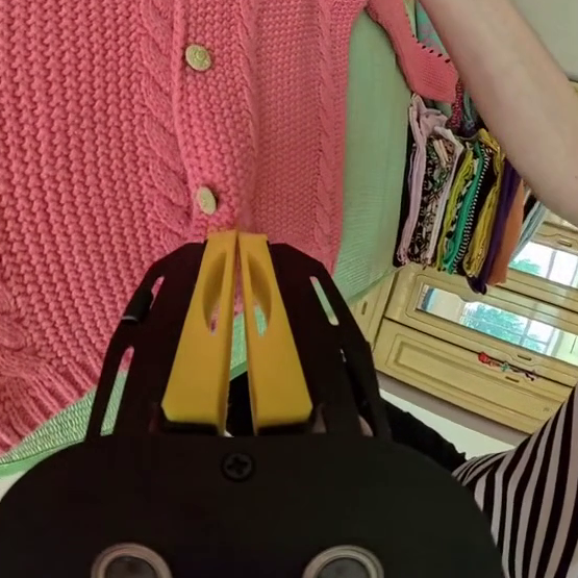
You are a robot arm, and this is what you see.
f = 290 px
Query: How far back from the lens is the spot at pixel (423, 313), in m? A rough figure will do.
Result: 1.33
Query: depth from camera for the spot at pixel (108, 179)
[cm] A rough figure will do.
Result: 12
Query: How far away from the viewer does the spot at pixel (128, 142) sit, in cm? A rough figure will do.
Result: 12
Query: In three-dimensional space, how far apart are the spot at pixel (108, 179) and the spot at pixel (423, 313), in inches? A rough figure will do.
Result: 56
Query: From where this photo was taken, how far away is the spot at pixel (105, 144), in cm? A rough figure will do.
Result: 11
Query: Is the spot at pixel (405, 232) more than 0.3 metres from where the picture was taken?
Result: Yep
